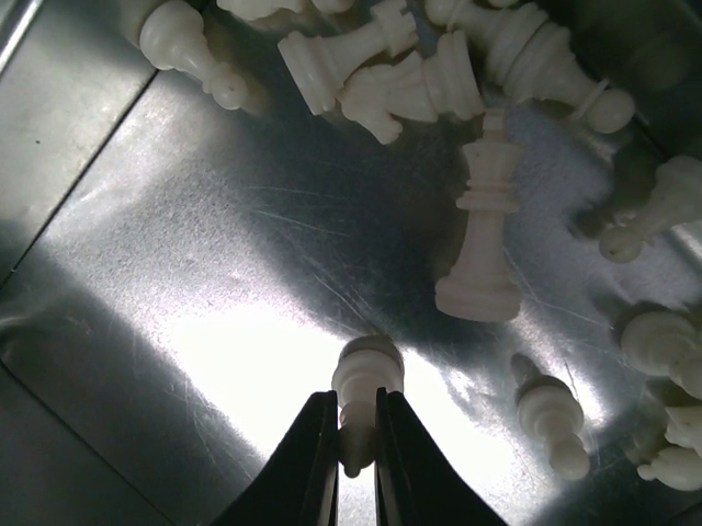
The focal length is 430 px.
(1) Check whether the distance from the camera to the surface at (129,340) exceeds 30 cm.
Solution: Nope
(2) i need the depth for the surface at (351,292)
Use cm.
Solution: 11.7 cm
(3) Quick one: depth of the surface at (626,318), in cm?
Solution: 10.6 cm
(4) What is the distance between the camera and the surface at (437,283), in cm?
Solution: 10.4 cm
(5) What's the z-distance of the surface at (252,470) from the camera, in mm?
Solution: 136 mm
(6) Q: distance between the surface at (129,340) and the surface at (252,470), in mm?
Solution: 57 mm
